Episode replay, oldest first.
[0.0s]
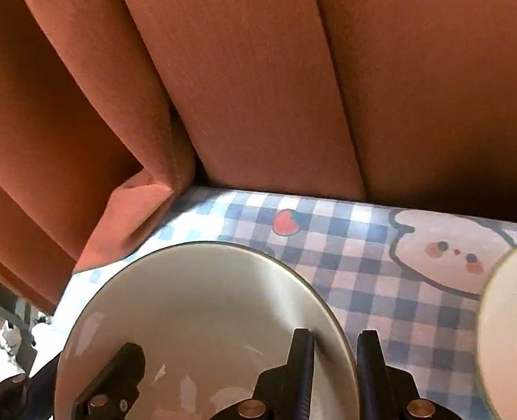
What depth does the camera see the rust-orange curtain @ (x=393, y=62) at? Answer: 6 inches
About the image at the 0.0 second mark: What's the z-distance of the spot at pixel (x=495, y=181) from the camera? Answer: 8 inches
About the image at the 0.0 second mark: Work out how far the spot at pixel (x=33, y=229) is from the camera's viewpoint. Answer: 16 inches
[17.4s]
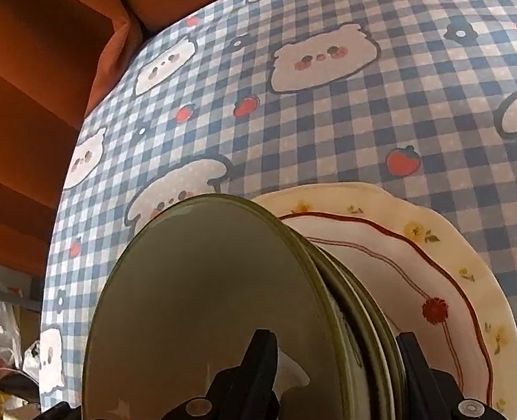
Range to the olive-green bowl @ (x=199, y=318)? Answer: 5 inches
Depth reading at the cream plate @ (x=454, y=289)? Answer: 5 inches
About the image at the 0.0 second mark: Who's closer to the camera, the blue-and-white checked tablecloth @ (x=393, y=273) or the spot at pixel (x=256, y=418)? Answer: the spot at pixel (x=256, y=418)
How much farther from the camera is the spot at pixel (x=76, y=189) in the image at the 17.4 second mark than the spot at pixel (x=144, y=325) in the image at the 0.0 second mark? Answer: 11 inches
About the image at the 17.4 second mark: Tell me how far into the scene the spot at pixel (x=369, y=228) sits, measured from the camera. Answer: 6 inches
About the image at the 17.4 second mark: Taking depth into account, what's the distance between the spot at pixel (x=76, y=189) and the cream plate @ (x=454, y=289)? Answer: 17 inches
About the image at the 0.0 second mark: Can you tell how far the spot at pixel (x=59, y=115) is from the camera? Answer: 11 inches
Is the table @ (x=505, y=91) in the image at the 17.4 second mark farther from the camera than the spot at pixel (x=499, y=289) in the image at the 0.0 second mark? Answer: yes
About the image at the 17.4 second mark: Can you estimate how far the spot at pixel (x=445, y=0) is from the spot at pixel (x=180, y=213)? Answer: 13 inches
